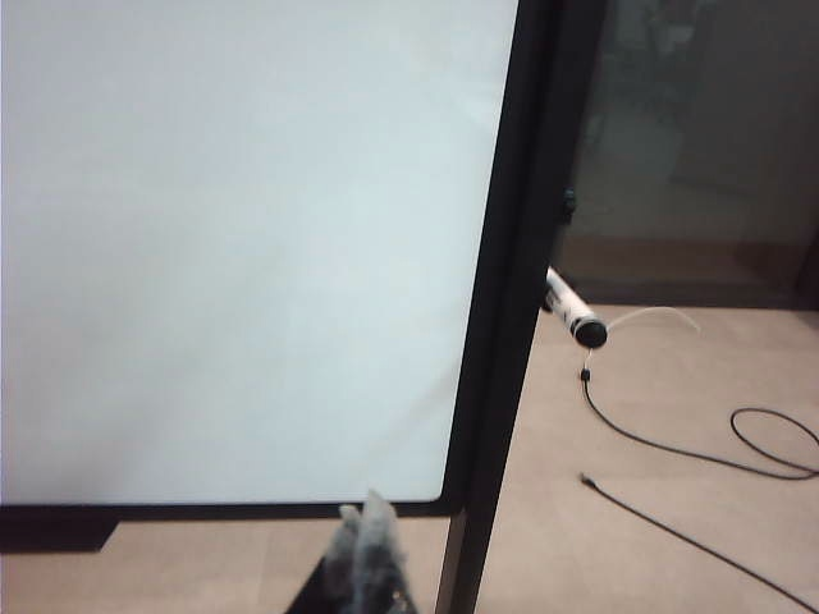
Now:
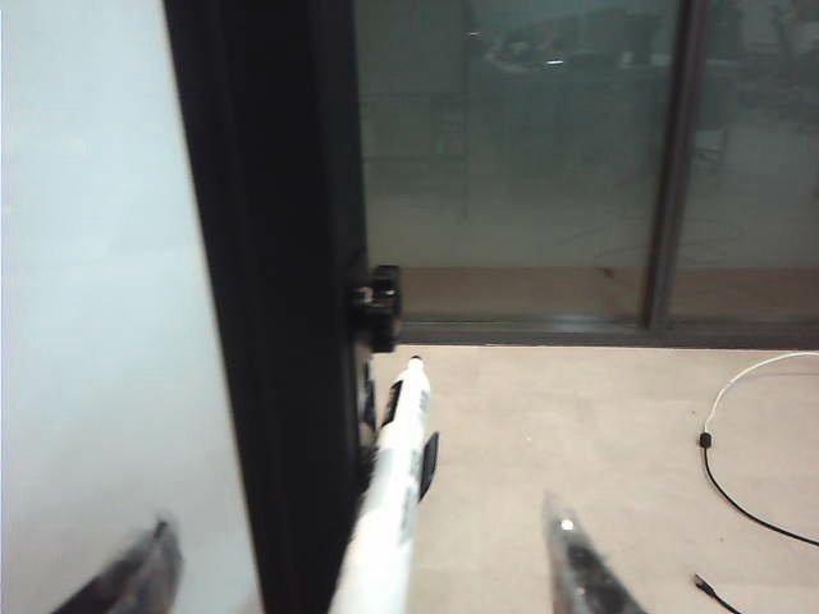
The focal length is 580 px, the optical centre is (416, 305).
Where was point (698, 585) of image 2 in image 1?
[583, 481]
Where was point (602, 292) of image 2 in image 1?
hidden
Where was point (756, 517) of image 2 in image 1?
[624, 431]
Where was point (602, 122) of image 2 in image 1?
hidden
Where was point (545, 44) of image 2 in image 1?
hidden
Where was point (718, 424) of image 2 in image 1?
[594, 363]
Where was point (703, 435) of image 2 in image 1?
[583, 371]
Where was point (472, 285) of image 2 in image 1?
hidden
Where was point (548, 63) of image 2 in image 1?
hidden
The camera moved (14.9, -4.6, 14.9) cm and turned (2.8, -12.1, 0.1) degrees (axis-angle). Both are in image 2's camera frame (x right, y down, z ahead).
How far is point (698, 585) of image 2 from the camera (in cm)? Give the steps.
In image 1: (583, 481)
Lens distortion: small
Corrected for the turn = (583, 481) rotated by (-2.8, 12.1, -0.1) degrees = (731, 530)
Disparity in y = 530 - 585 = -55 px
Pixels from centre = 530 - 305 = 225 px
Depth = (focal length * move down - pixels from centre * move ahead) / disparity = (580 * (-4.6) - 225 * 14.9) / (-55) = (-2668 - 3352.5) / (-55) = -6020.5 / (-55) = 109.5 cm
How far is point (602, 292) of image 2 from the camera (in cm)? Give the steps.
In image 1: hidden, so can't triangulate
Depth ≈ 190.2 cm
